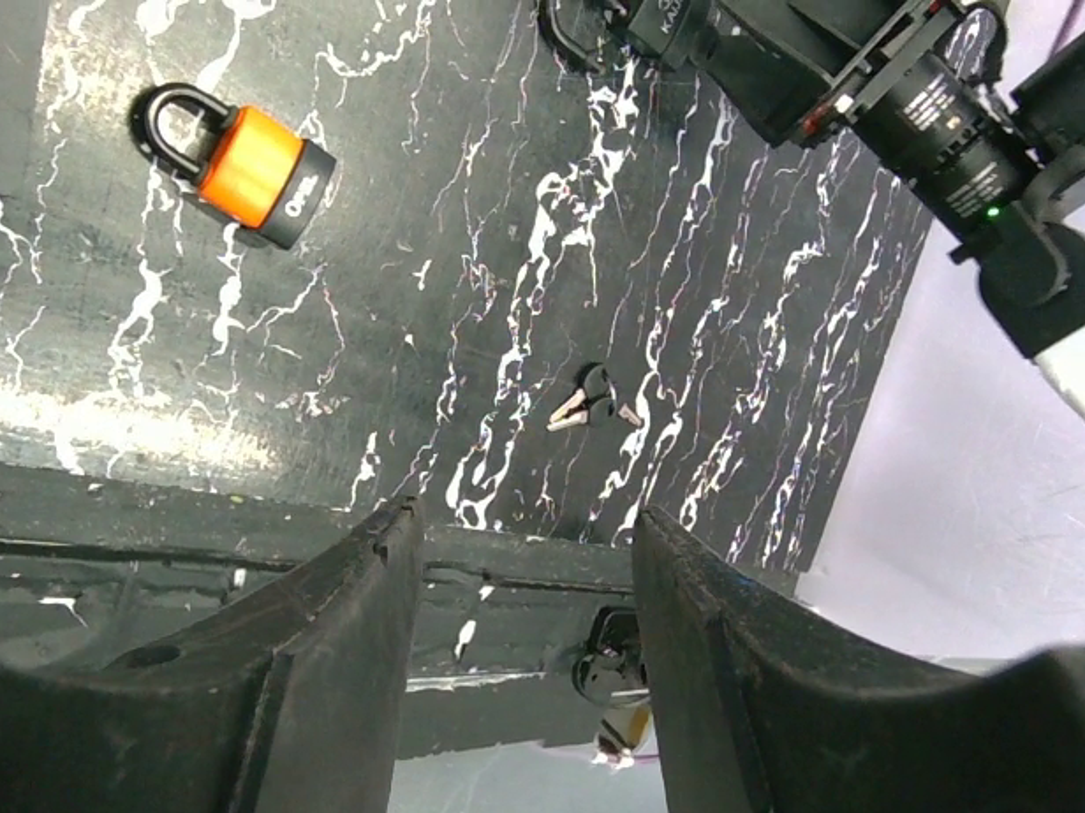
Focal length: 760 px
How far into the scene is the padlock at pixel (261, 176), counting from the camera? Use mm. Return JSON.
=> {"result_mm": 307}
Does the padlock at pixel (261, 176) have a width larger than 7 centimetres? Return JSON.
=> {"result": false}
